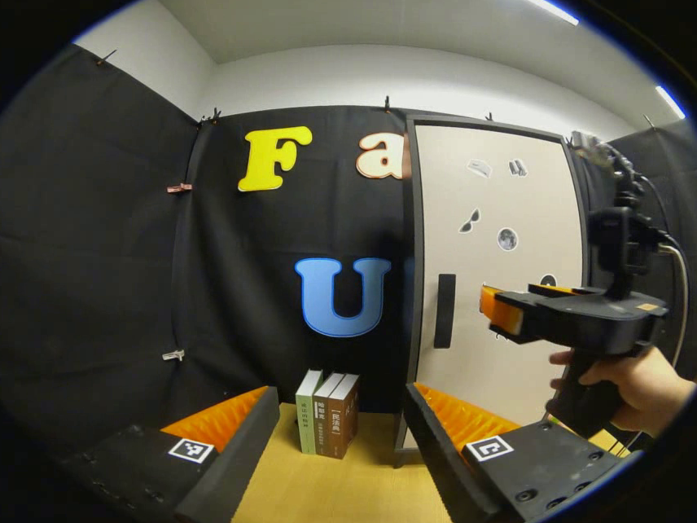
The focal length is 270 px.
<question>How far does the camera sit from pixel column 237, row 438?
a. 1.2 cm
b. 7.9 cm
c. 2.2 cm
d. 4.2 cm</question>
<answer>b.</answer>
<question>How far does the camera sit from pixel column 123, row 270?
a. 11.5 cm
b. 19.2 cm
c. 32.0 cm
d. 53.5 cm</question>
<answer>d.</answer>
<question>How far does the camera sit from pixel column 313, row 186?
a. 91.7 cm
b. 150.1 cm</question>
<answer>a.</answer>
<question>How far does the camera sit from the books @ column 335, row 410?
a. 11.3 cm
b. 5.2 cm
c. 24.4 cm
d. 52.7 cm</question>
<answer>d.</answer>
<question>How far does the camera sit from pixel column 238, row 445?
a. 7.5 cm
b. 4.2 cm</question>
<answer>a.</answer>
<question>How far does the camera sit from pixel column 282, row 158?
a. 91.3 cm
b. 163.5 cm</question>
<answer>a.</answer>
